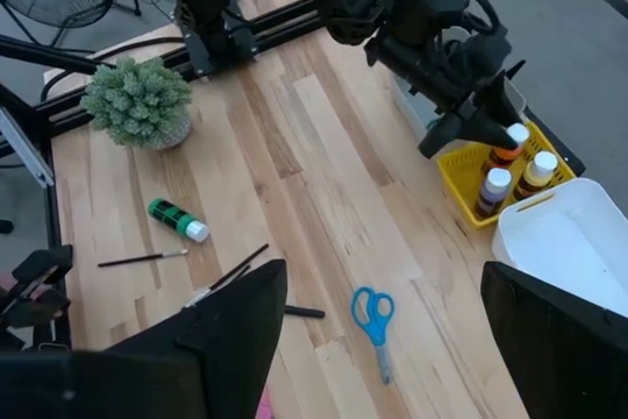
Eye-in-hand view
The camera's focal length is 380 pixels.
[request] What's the camera depth reading for the scissors in cm? Roughly is fine. Answer in JSON.
[reply] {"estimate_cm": 49}
[request] How far vertically does the scissors sit from the gripper's forward line, in the gripper's own frame in cm? Roughly is fine. Answer in JSON. Positive means up.
[reply] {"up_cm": -26}
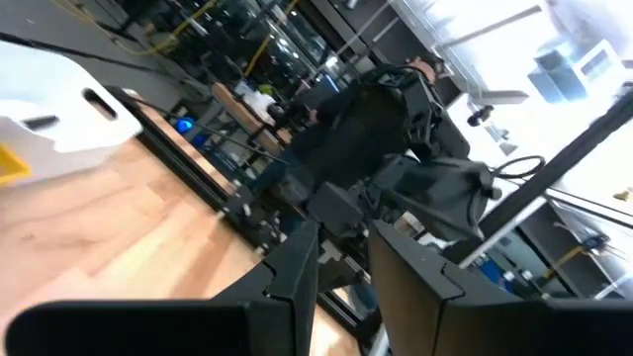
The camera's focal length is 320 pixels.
[request] What's the camera depth reading for the yellow basket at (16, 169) in cm? Roughly is fine. Answer in JSON.
[reply] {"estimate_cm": 28}
